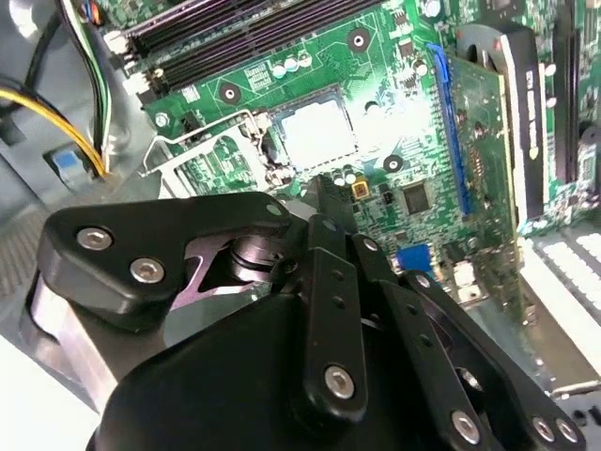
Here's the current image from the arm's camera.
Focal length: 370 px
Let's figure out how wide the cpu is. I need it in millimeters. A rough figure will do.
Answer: 39mm.
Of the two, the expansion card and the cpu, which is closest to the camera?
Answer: The expansion card.
